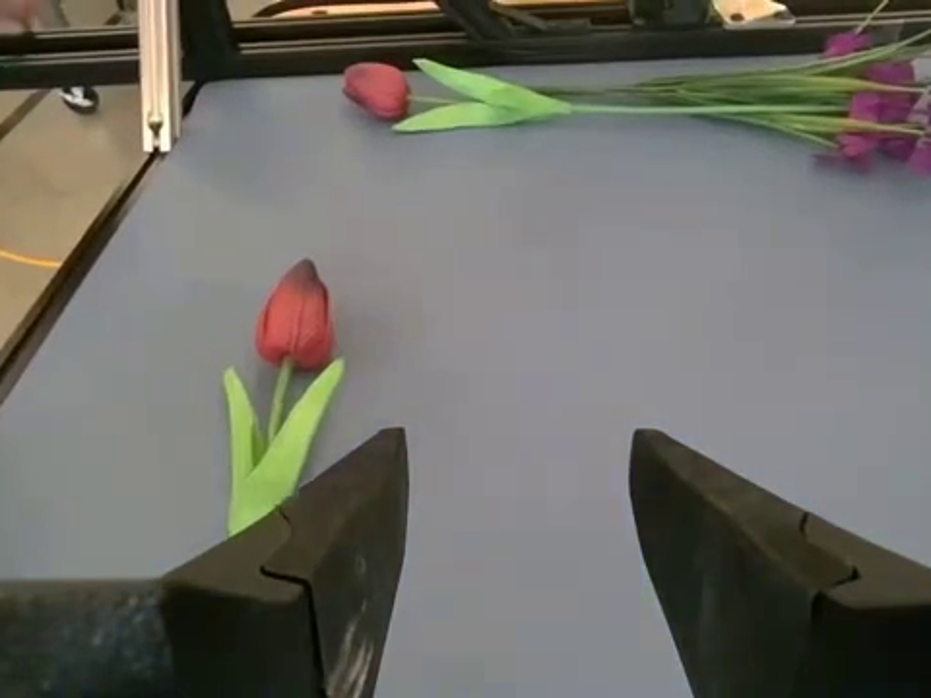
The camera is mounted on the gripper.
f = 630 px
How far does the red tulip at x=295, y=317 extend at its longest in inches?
1.8 inches
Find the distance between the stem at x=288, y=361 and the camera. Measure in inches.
10.6 inches
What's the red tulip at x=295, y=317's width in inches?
1.2 inches
